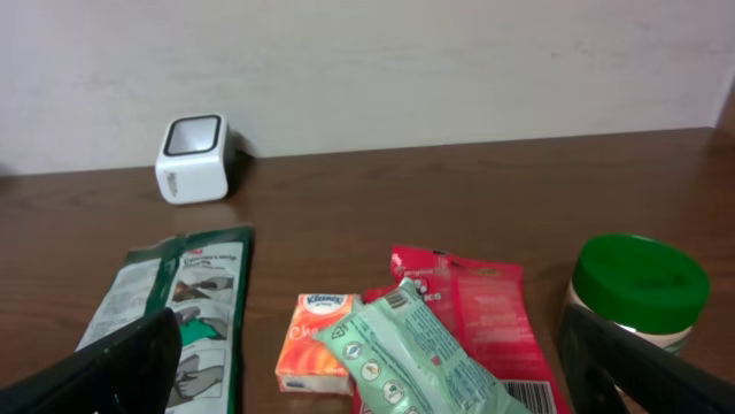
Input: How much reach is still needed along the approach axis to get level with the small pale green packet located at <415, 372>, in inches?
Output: Still 3.2in.
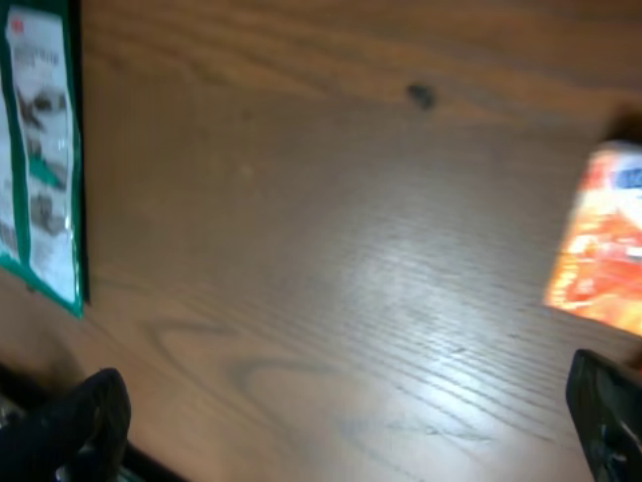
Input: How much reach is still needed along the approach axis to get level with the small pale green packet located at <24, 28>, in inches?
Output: Still 11.5in.
